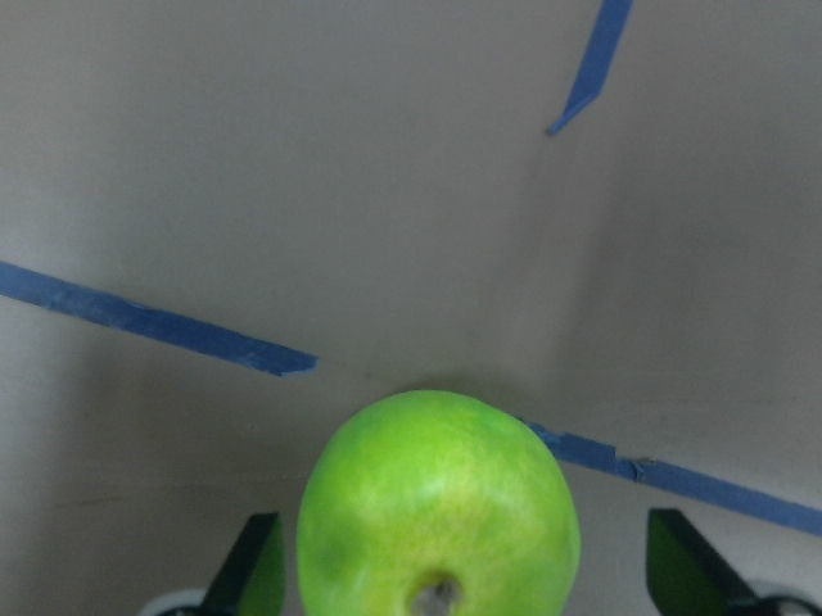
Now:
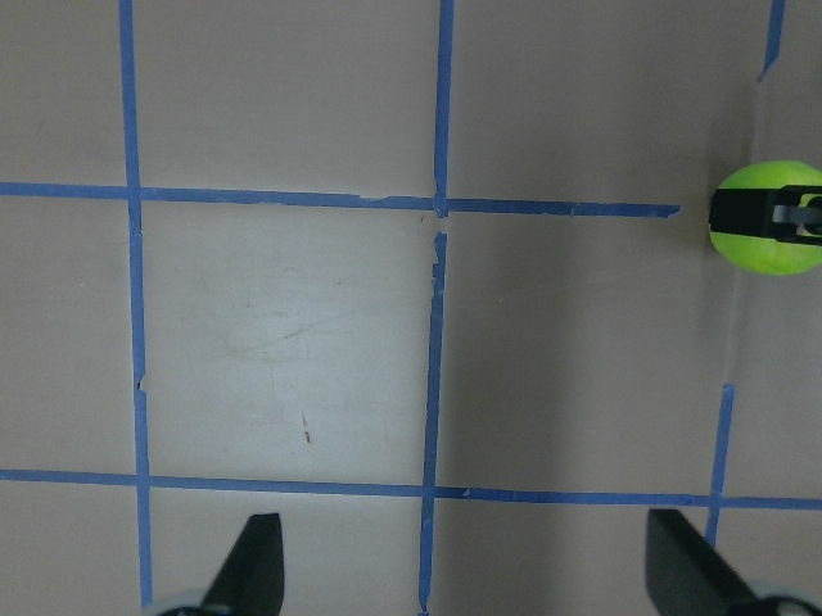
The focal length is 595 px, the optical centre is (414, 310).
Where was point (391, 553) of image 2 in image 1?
hidden
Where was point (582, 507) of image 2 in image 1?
hidden
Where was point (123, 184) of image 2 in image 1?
out of view
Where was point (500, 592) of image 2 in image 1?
hidden
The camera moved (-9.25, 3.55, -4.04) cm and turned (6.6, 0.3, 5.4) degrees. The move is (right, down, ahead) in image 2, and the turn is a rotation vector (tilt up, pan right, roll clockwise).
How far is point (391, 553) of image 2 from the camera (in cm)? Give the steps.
Match in image 1: hidden, so can't triangulate
Estimated depth ≈ 51.1 cm
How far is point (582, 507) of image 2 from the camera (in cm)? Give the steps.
Match in image 1: hidden, so can't triangulate
Estimated depth ≈ 50.2 cm
